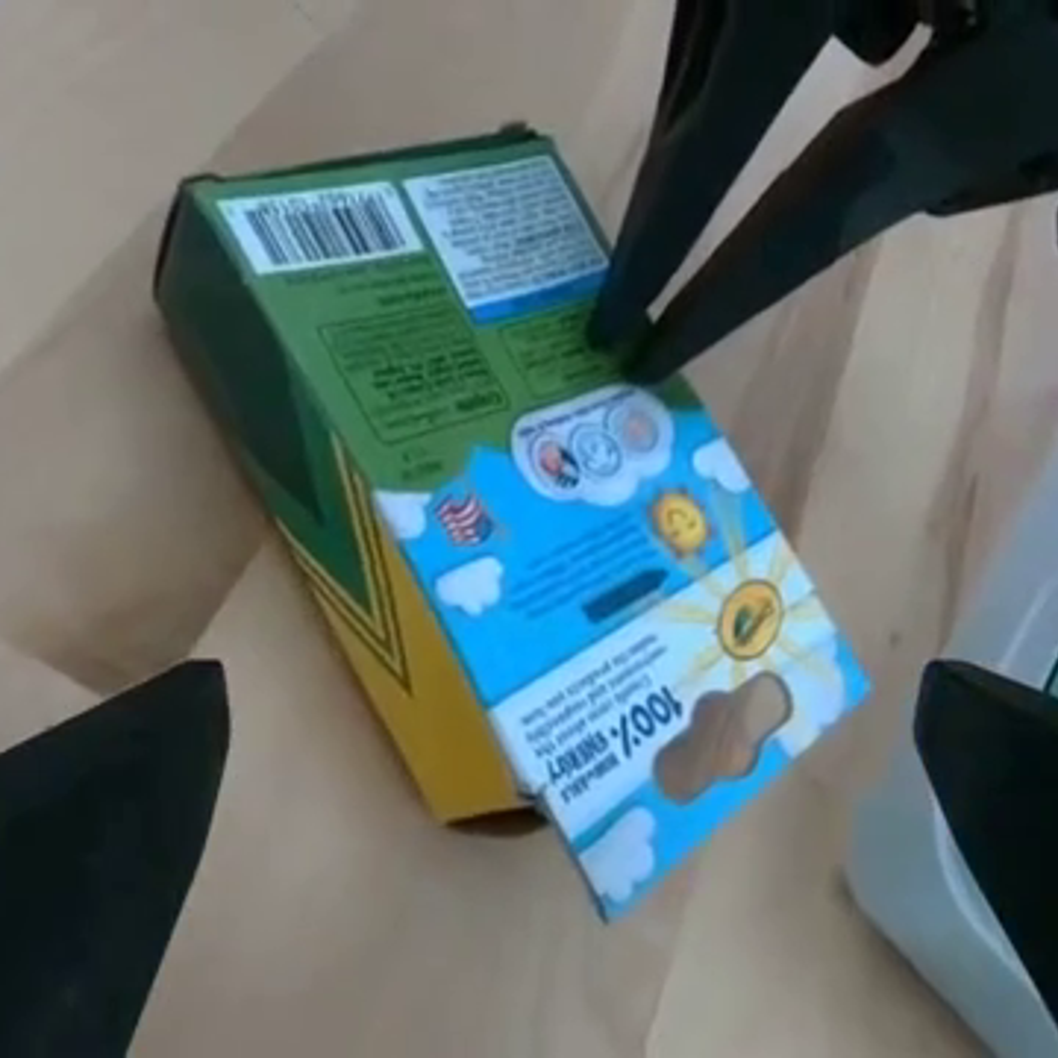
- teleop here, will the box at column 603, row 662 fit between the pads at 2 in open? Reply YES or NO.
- NO
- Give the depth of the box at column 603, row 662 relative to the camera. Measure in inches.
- Its depth is about 5.4 in.
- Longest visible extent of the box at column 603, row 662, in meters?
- Roughly 0.115 m at its longest.
